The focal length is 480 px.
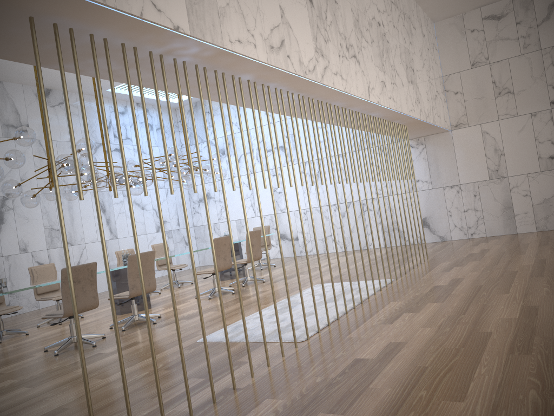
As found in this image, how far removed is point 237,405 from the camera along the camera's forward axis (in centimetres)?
321

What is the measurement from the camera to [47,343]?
6427mm

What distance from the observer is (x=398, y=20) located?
8180 millimetres

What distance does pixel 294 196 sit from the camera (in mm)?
13144

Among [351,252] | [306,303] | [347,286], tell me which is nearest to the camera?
[306,303]

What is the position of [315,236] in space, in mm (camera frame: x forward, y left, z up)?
(4980, -396, -295)

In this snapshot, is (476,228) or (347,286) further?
(476,228)

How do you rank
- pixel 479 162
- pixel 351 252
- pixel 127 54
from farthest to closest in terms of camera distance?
pixel 351 252
pixel 479 162
pixel 127 54

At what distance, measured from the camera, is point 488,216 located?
10.7m

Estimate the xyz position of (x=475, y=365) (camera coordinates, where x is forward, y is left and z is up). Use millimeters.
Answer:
(3263, -1349, -1069)

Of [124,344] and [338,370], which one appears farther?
[124,344]

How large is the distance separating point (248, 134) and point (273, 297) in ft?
4.70

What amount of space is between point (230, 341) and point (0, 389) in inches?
86.2

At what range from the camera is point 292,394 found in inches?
128

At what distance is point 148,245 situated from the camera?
1332cm

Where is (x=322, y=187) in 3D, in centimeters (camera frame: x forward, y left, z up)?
(1270, -120, 54)

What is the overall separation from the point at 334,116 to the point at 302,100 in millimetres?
1827

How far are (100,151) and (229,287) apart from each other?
18.8 ft

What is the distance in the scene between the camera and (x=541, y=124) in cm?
1005

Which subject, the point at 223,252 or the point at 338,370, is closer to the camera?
the point at 338,370

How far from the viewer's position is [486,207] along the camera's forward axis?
10.7 meters

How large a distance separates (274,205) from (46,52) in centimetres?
216

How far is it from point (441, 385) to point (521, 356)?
704 mm
